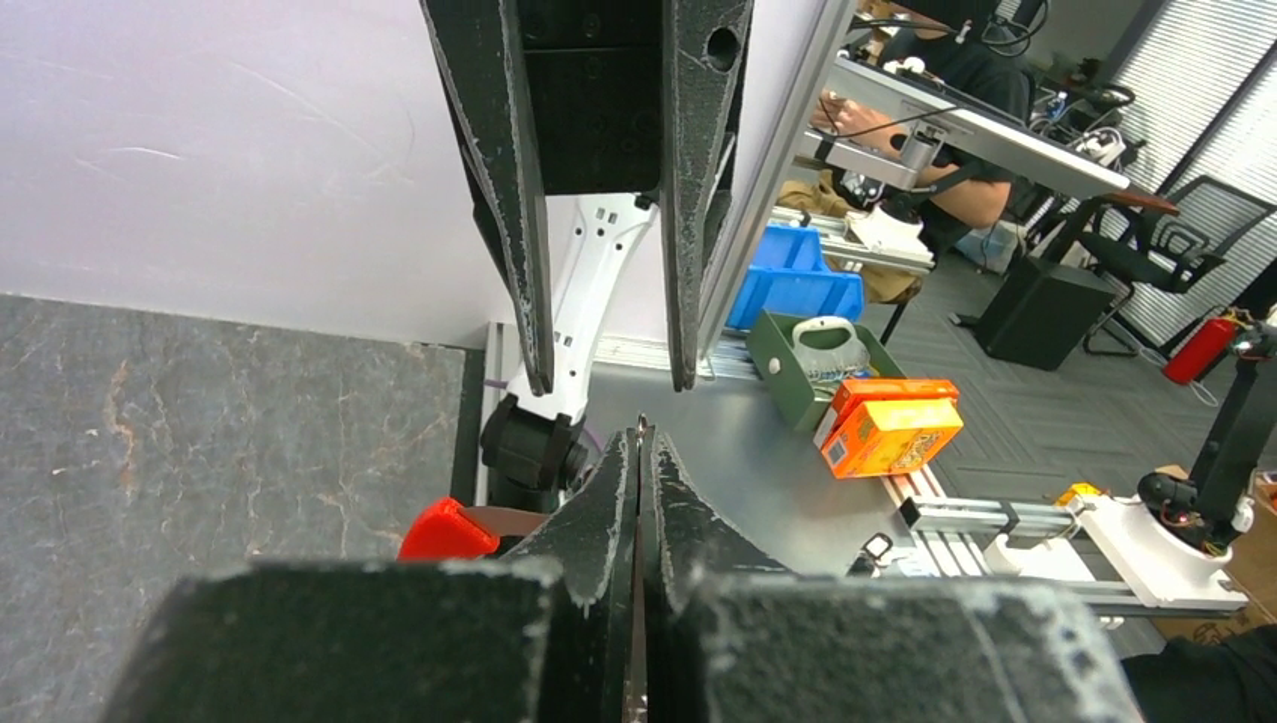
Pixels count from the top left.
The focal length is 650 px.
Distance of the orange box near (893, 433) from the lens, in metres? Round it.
About 0.76 metres.
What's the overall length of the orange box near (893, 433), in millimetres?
158 millimetres end to end.
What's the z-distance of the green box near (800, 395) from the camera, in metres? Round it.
Depth: 0.84 metres.
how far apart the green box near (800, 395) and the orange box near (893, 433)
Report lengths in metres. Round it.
Straight line: 0.13 metres.
